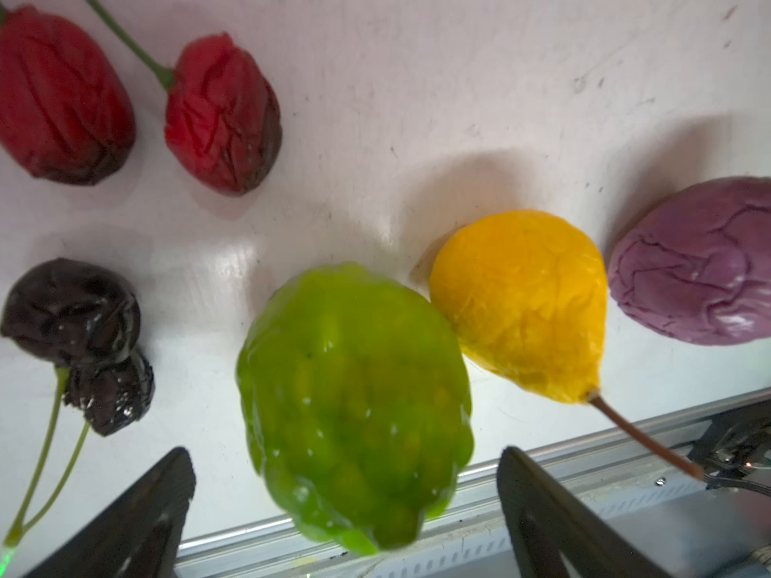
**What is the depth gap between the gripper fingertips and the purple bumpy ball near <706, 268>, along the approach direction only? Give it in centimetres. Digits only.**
3.8

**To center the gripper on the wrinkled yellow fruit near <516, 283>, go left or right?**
right

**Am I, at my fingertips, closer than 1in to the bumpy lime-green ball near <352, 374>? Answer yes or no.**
No

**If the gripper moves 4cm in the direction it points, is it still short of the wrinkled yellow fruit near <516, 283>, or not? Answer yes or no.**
No

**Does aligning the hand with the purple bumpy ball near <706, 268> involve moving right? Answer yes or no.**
Yes

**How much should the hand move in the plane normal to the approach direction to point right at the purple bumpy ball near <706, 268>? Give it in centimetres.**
right: 12.5; up: 4.3

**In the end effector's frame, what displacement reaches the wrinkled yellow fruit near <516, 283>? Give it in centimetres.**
right: 5.1; up: 4.6; forward: 2.1

